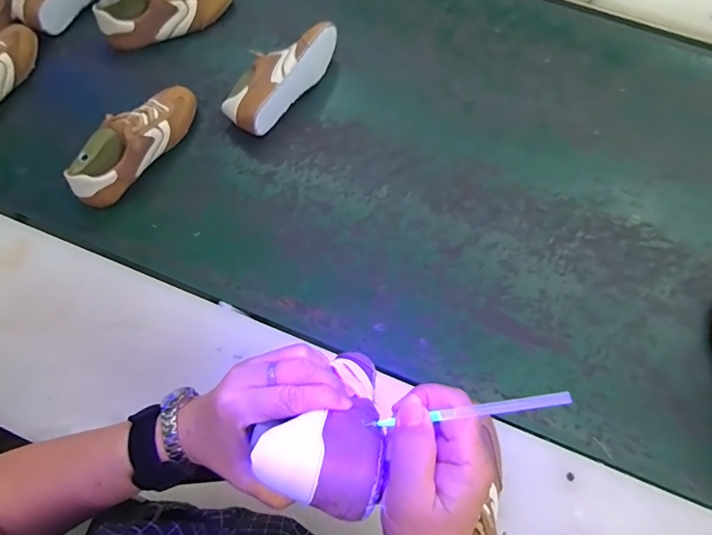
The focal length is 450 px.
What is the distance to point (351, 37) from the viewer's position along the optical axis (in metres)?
0.882

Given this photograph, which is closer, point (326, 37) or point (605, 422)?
point (605, 422)

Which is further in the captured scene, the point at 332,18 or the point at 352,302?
the point at 332,18

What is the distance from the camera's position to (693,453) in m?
0.625

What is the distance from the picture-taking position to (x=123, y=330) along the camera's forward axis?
23.56 inches

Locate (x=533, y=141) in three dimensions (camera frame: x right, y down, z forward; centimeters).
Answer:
(31.5, -22.3, 79.3)

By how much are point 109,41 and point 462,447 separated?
37.12 inches

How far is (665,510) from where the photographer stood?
1.711 ft

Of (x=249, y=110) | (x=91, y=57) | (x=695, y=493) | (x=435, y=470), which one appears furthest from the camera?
(x=91, y=57)

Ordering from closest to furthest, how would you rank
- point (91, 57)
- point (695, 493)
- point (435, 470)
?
point (435, 470) → point (695, 493) → point (91, 57)

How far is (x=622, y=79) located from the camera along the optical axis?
0.849 metres

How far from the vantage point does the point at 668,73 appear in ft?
2.800

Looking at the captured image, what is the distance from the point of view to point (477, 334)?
67.2 centimetres

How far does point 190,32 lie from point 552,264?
2.625 ft

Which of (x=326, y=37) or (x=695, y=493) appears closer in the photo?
(x=695, y=493)

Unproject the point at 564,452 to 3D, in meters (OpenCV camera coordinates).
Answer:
(0.263, 0.233, 0.563)

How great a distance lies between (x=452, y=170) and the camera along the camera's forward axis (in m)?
0.777

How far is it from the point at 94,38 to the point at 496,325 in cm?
91.3

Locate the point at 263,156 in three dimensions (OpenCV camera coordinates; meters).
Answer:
(-0.161, -0.192, 0.773)

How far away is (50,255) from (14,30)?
0.480 m

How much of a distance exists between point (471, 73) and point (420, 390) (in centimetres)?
76.4

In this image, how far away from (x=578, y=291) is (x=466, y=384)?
239 millimetres

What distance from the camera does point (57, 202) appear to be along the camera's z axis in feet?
2.302
